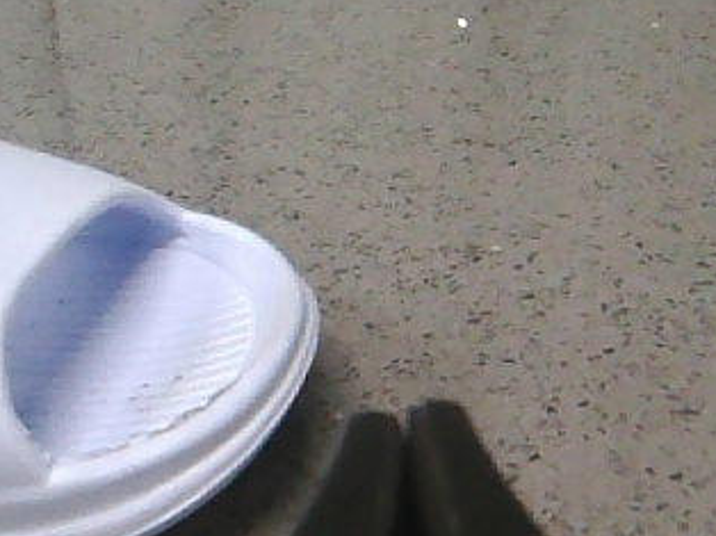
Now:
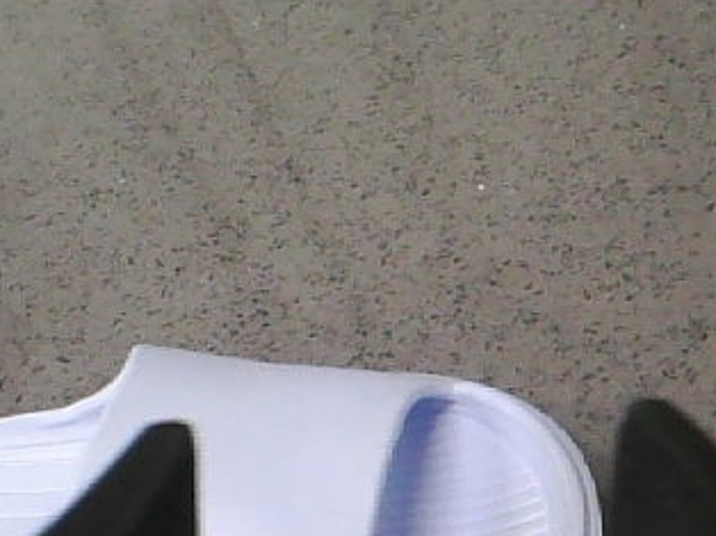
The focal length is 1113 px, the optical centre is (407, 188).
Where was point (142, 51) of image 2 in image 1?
out of view
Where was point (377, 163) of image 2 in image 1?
[169, 71]
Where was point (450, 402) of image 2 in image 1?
[174, 234]
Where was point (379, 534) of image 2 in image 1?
[37, 295]
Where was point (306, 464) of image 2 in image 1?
out of view
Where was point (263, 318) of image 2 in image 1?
out of view
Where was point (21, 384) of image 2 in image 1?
out of view
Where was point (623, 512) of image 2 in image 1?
on the gripper
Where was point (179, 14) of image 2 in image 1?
out of view
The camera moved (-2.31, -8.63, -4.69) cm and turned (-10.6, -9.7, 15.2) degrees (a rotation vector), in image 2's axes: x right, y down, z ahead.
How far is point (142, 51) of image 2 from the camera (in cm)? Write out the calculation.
Match in image 1: out of view, so can't triangulate
Depth ≈ 56.0 cm
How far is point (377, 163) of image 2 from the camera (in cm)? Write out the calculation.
Match in image 1: (169, 71)
Lens distortion: small
Without the rotation = (169, 71) rotated by (10.6, 9.7, -15.2) degrees = (305, -93)
Shift in y = -93 − 163 = -256 px
Pixels from centre = -93 − 188 = -281 px
Depth = (focal length × move down − pixels from centre × move ahead) / shift = (1113 × (-8.63) − (-281) × (-4.69)) / (-256) = (-9605.19 − 1317.89) / (-256) = -10923.08 / (-256) = 42.7 cm
